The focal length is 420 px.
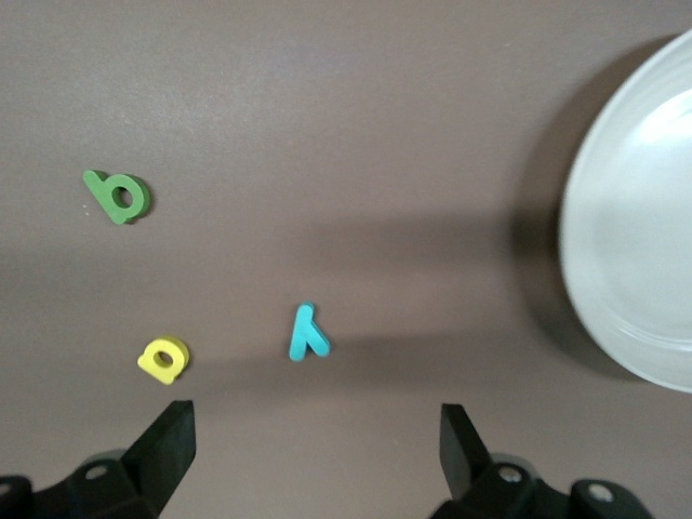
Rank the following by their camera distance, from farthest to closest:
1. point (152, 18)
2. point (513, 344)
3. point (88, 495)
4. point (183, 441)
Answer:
point (513, 344) → point (152, 18) → point (183, 441) → point (88, 495)

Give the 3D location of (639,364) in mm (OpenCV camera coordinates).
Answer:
(162, 58, 231)

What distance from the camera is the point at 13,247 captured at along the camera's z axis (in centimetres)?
23.8

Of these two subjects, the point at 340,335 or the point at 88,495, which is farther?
the point at 340,335

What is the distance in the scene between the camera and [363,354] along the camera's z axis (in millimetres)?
253

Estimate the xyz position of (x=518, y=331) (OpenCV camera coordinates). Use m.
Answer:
(0.102, 0.042, 0.250)

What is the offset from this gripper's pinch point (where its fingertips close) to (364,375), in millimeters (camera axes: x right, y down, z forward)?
(21, 10, 93)

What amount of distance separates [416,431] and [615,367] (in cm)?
12.9

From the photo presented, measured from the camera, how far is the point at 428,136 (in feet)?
0.739

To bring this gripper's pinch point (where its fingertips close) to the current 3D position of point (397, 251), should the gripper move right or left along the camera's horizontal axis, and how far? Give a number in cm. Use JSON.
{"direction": "right", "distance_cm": 3.9}

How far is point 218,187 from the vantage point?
23.1cm

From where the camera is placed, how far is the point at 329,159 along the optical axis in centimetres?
22.8

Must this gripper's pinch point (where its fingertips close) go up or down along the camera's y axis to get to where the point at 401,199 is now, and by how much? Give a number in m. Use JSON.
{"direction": "up", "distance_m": 0.094}

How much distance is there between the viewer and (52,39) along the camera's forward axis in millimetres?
214

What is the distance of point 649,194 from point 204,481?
0.320 meters

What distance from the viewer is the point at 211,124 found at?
0.733 ft

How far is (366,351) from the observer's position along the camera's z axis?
253mm

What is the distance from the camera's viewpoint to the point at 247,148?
0.226 metres

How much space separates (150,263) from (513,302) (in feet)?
0.696

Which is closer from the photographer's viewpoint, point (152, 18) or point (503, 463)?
point (503, 463)

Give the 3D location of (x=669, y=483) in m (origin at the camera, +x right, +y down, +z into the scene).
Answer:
(0.211, 0.147, 0.273)

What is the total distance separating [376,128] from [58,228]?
0.615 ft

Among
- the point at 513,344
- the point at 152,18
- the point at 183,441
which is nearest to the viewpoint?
the point at 183,441

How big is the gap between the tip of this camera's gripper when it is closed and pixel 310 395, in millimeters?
99

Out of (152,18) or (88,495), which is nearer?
(88,495)

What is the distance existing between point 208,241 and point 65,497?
15.5 centimetres

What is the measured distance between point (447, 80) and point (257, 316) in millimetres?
168
